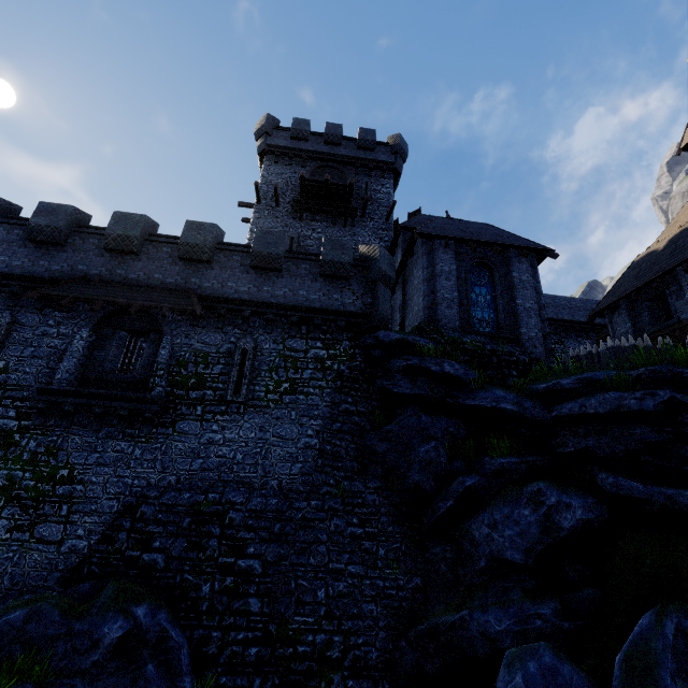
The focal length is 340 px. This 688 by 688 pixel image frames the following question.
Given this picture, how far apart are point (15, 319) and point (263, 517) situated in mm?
12301

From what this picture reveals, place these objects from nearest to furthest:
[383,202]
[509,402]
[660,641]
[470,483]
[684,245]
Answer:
[660,641]
[470,483]
[509,402]
[684,245]
[383,202]

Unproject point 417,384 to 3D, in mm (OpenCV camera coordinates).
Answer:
(2738, 1499, 12789)

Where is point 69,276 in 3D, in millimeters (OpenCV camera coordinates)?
(-11103, -2716, 13906)

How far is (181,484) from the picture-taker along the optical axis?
11930 millimetres

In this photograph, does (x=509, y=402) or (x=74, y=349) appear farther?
(x=74, y=349)

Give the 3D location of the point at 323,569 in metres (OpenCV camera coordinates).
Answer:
(-0.67, 7.17, 10.95)

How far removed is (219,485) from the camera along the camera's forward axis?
39.5 feet

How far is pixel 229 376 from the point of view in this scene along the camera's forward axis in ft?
44.2

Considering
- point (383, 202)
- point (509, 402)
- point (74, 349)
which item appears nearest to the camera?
point (509, 402)

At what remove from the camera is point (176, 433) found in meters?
12.5

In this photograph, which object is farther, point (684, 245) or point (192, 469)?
point (684, 245)

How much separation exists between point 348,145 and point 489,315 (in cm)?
1830

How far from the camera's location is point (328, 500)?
12.0 m

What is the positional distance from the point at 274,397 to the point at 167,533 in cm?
552

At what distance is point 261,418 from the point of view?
1305 centimetres

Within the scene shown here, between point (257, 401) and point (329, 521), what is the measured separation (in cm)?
502

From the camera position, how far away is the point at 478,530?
10.0 metres

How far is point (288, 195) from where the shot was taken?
2444 centimetres

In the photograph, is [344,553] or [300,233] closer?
[344,553]

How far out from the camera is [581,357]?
14.7 meters

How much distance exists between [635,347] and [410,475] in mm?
10339

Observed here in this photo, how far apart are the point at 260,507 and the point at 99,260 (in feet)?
39.2
